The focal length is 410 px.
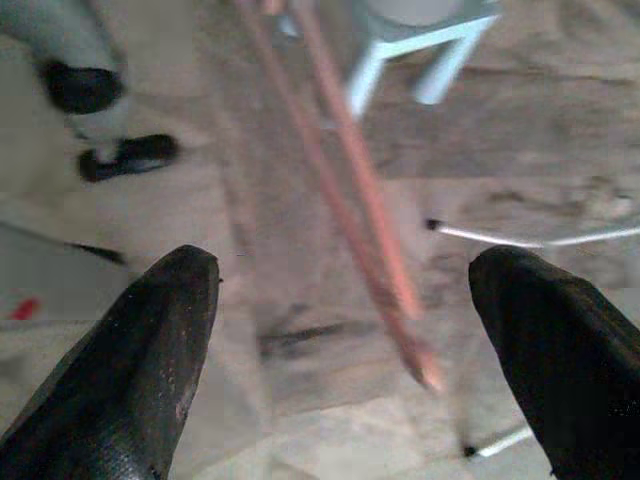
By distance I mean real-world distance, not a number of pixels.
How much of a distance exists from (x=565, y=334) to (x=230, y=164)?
0.84 m

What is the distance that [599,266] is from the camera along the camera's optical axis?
0.99 meters

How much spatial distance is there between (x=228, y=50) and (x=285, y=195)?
0.36 m

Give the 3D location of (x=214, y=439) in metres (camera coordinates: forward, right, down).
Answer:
(0.744, -0.192, 0.377)

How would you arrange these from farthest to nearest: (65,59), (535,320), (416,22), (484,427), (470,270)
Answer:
1. (484,427)
2. (416,22)
3. (65,59)
4. (470,270)
5. (535,320)

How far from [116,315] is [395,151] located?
0.93m

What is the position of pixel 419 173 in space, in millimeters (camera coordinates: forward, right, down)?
(947, 231, -139)

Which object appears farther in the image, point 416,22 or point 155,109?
point 155,109

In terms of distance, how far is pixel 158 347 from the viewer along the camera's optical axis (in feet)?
0.22

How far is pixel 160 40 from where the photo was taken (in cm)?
88.9

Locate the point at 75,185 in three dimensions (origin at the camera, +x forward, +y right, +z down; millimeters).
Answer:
(834, -499, -98)

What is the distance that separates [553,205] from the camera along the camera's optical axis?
1006 mm

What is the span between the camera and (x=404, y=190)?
929 millimetres

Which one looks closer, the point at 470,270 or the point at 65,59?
the point at 470,270

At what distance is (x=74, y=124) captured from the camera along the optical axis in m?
0.55

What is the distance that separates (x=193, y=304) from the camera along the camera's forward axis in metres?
0.08

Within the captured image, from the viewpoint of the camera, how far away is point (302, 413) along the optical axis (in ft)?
2.58

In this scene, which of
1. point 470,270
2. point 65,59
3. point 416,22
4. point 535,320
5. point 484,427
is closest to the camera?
point 535,320

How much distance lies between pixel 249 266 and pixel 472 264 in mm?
741

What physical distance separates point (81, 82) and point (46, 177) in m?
0.48

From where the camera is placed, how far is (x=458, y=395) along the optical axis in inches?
33.93
